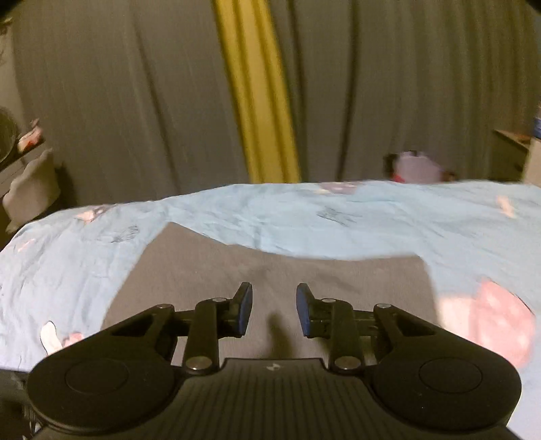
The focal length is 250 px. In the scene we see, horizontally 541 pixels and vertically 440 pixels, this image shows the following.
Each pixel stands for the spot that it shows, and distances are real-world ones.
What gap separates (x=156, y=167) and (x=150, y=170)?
0.04 metres

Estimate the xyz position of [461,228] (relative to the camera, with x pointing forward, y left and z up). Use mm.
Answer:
(296, -297, 3)

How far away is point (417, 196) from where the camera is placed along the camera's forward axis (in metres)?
0.39

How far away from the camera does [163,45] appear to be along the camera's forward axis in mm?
800

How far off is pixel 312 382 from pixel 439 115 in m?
1.28

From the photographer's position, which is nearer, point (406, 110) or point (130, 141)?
point (406, 110)

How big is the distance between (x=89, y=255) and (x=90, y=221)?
0.17m

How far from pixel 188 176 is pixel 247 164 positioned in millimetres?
318

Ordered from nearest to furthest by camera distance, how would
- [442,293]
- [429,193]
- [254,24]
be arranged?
[442,293] < [429,193] < [254,24]

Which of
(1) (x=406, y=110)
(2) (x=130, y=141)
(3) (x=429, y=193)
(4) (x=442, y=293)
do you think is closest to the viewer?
(4) (x=442, y=293)

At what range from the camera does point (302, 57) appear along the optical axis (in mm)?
844

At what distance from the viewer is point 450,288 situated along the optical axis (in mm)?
221

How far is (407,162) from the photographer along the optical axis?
0.98 m

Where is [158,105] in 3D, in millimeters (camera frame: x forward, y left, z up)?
(978, 500, 579)

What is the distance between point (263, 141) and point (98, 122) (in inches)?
35.69

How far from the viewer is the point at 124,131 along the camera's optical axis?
1051 millimetres

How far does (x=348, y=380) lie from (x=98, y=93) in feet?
4.72

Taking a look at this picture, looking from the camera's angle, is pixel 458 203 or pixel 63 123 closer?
pixel 458 203

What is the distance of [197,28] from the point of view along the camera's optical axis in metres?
0.76

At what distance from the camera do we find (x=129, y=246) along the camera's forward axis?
39.0 centimetres

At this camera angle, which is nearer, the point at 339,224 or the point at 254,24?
the point at 339,224

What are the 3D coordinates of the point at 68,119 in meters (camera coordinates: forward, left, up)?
(1.001, 1.150, 0.642)

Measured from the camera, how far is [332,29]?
2.437 feet
